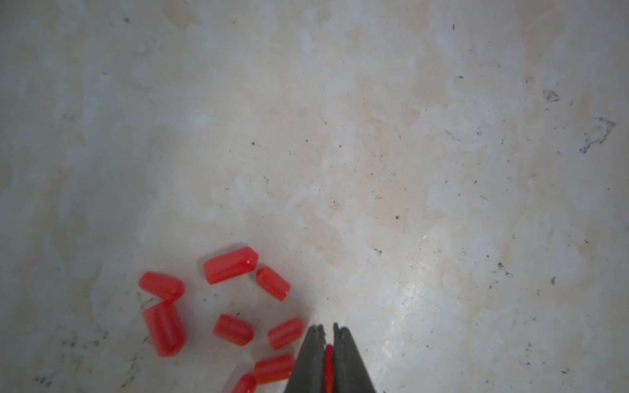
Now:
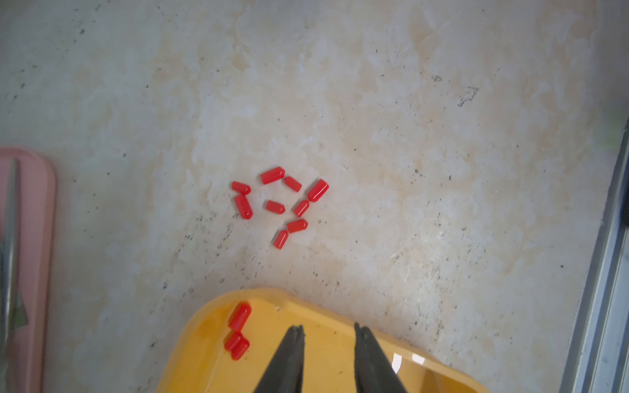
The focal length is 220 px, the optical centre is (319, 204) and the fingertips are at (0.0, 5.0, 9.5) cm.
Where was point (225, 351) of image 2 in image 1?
out of view
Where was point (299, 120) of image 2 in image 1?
[294, 149]
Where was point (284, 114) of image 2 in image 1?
[265, 132]
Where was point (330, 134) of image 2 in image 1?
[354, 182]
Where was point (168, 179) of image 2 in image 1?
[2, 253]
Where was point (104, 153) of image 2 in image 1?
out of view
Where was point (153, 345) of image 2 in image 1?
out of view
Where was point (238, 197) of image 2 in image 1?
[156, 310]
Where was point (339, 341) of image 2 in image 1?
out of view
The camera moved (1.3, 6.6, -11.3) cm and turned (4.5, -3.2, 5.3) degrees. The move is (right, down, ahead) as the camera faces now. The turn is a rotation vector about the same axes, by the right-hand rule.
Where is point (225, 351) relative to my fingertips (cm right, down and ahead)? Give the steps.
Match in image 1: out of view, so can't triangulate
Depth ≈ 19.9 cm
Right of the camera ≈ -8.5 cm
Down from the camera ≈ 12.4 cm
Offset = (right, down, depth) - fingertips = (-8.5, 12.4, 19.9) - (0.0, 5.0, 9.5) = (-8.5, 7.4, 10.4) cm
Between the fingers? no
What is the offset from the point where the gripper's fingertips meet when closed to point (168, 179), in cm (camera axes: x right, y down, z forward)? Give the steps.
Match in image 1: (2, 253)
Lens distortion: small
With the camera's turn undone = (2, 253) rotated by (-4.5, 3.2, -5.3) degrees = (36, 294)
Shift in x = 36 - 168 = -132 px
Pixels from centre = 36 - 319 = -283 px
Depth = (focal length · move right - pixels from centre · move ahead) / shift = (220 · 1.3 - (-283) · (-11.3)) / (-132) = (286 - 3197.9) / (-132) = -2911.9 / (-132) = 22.1 cm
Right of the camera = (x - centre x) · depth / focal length = (168 - 319) · 22.1 / 220 = -15.2 cm
Down from the camera = (y - centre y) · depth / focal length = (179 - 204) · 22.1 / 220 = -2.5 cm
Offset = (right, down, depth) - fingertips = (-15.2, -2.5, 22.1) - (0.0, 5.0, 9.5) = (-15.2, -7.5, 12.6) cm
Between the fingers? no
